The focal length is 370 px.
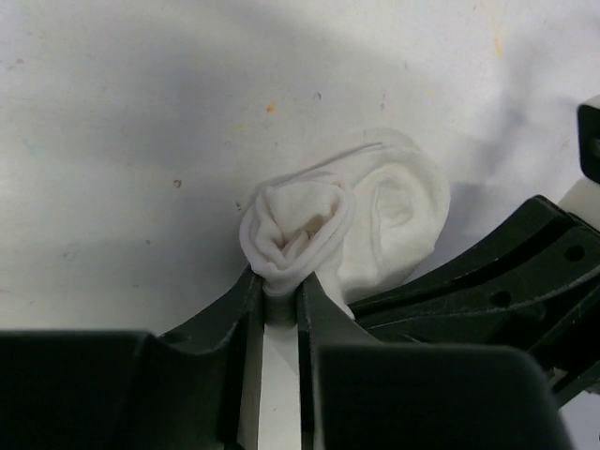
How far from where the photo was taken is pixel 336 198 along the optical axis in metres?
0.152

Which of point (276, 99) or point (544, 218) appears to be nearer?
point (276, 99)

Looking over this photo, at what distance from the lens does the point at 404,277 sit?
7.84 inches

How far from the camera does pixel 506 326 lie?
6.47 inches

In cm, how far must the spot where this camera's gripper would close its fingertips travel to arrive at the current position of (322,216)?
2.7

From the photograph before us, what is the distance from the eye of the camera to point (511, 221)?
17.7 cm

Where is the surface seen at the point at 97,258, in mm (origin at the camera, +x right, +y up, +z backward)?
(-66, -10, -121)

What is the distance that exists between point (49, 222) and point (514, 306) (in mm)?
174

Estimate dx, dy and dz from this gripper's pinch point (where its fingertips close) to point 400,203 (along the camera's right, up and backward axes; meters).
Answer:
(0.057, 0.029, -0.034)

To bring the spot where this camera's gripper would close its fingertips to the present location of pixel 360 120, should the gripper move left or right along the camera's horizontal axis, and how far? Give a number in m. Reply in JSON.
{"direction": "right", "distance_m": 0.033}

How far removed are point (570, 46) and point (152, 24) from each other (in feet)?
0.862

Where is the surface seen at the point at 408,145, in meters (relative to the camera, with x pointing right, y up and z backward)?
(0.055, 0.041, -0.185)

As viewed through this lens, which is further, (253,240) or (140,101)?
(253,240)

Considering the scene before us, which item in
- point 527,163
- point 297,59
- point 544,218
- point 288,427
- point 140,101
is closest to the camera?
point 140,101

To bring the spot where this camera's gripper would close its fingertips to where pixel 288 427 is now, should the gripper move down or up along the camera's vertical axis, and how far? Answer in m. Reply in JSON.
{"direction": "down", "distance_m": 0.102}

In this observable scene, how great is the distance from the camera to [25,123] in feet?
0.319

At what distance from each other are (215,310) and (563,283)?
0.446ft

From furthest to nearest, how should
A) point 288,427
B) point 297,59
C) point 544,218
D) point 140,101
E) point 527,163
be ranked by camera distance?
point 527,163, point 288,427, point 544,218, point 297,59, point 140,101

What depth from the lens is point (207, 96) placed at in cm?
12.1

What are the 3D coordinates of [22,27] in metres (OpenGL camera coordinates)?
(-0.068, 0.049, -0.090)

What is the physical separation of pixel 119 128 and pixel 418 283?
145mm

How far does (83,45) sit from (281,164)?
0.246 feet

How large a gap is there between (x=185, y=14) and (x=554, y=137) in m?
0.280

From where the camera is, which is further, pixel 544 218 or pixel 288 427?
pixel 288 427

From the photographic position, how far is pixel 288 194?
147mm

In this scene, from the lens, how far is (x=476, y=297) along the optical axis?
16.2cm

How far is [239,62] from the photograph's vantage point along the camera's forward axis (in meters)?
0.123
